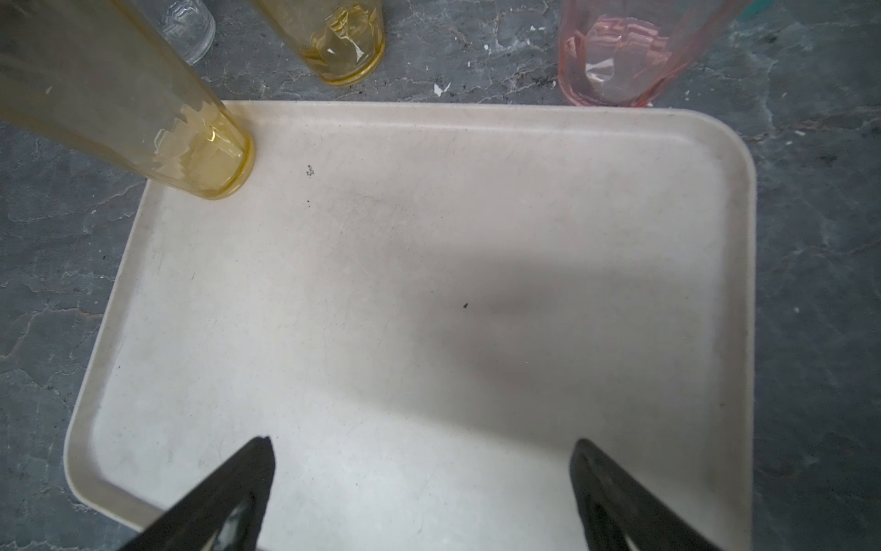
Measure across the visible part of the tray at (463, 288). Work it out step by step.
Real size ≈ 39.0 cm
Edge pixels: (102, 324), (752, 332)
Size in the image = √((752 − 102)² + (332 − 324)²) = 650 px
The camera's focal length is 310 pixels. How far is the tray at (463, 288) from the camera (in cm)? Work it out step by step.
Distance = focal length × real size / size in the image = 310 × 39.0 / 650 = 18.6 cm
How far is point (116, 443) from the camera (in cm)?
21.2
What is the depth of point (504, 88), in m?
0.202
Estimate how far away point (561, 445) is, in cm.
15.6
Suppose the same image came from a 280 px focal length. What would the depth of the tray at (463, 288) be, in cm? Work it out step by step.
Distance = focal length × real size / size in the image = 280 × 39.0 / 650 = 16.8 cm
